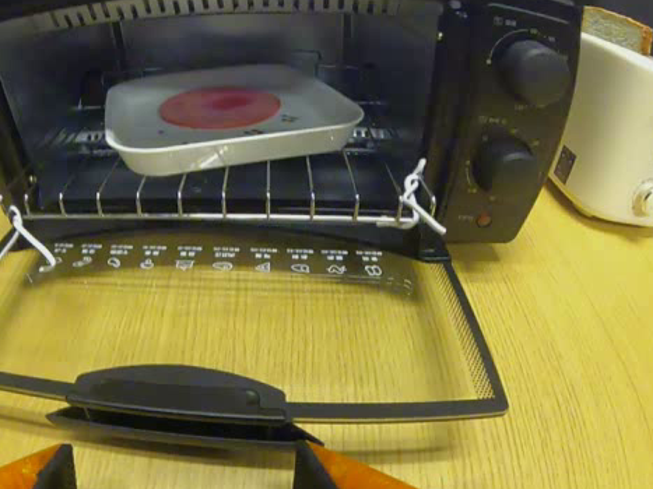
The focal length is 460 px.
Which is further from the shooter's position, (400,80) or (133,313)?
(400,80)

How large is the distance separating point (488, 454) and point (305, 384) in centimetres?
9.7

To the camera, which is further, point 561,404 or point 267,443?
point 561,404

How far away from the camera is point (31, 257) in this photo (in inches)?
9.48

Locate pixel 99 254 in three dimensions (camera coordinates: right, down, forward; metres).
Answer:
(-0.133, 0.006, 0.248)

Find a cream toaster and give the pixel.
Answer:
(629, 129)

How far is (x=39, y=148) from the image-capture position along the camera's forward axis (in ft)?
0.775

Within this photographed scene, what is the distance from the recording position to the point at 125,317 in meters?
0.218

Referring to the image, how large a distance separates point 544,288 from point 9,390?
0.978ft

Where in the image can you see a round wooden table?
[613,373]

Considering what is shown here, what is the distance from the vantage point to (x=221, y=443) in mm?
148

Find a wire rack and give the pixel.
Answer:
[221, 185]

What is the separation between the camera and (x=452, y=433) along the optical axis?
0.189 meters

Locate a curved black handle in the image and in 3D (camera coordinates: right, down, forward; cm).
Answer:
[179, 394], at (-4.6, 5.7, 13.8)

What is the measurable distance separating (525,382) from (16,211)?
0.291 metres

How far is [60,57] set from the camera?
262 mm

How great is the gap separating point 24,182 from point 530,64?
0.279 meters

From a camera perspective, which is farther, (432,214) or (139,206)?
(432,214)

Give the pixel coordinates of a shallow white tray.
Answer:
(232, 119)

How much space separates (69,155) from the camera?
26.4 cm

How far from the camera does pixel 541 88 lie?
196mm

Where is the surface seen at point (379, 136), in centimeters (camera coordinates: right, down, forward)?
(4.0, -8.6, 31.4)
